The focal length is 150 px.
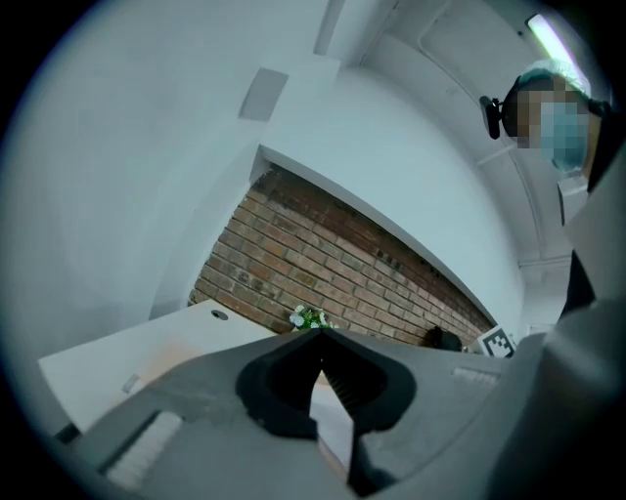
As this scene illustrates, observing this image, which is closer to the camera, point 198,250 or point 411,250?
point 198,250

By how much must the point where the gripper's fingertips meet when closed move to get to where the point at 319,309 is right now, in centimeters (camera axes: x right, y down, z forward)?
(0.6, 19.3, 51.5)

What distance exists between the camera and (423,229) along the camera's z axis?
62.5cm

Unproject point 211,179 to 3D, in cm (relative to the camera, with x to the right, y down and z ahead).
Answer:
(-33.8, -24.1, 39.1)

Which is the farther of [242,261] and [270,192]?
[270,192]

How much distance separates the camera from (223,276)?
54.7 cm

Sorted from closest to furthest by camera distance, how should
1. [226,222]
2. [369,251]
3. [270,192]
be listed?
[226,222], [270,192], [369,251]

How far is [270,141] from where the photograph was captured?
1.610ft

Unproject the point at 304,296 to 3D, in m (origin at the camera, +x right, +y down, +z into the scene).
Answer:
(-0.049, 0.186, 0.617)

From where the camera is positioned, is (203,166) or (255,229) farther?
(255,229)

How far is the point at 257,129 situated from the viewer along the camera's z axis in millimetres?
459

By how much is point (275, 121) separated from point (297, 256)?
1.865 ft

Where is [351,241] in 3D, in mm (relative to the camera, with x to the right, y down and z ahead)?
(169, -55, 693)

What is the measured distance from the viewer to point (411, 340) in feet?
2.358

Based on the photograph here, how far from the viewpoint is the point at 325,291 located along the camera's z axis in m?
0.640

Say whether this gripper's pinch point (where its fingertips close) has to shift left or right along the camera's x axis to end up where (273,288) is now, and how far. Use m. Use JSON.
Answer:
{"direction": "left", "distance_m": 0.185}

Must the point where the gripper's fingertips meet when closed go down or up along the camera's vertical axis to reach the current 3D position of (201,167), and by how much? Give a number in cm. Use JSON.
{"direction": "up", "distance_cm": 32.9}

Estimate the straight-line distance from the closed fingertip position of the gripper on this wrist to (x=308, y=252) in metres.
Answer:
0.536

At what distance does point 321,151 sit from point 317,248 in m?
0.409

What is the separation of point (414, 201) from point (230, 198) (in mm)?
819

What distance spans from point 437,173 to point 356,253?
26.23 inches

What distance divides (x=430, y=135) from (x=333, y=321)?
118.1 centimetres

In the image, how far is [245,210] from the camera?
1.951ft

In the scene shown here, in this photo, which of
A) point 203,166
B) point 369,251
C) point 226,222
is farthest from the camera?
point 369,251

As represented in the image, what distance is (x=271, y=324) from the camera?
0.571 metres

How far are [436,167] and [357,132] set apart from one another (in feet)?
1.654

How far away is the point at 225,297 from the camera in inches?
21.24
